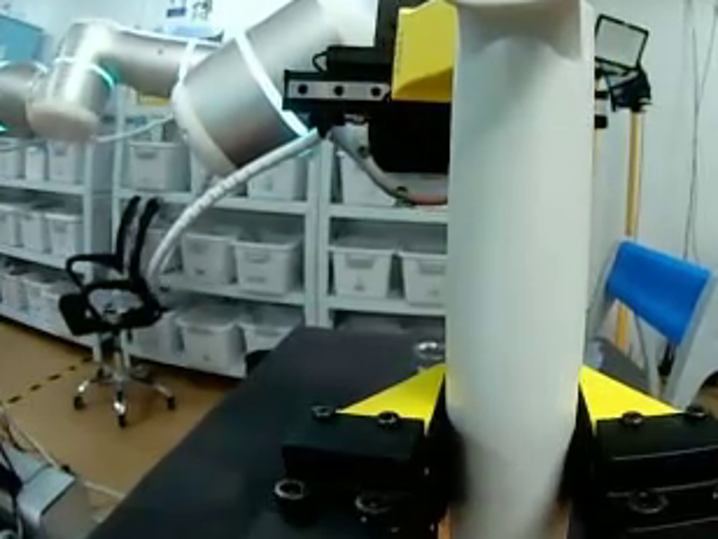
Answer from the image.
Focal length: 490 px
- what is distance of point x=138, y=145 to the camera
- Around 2.3m.
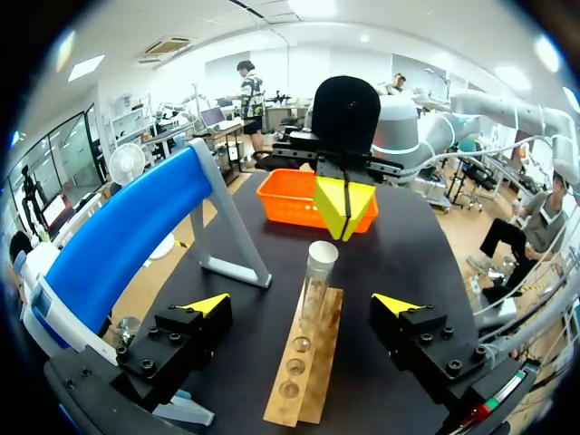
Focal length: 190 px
- what is distance of the wooden rack @ x=304, y=367 to the camera
- Around 0.2m.
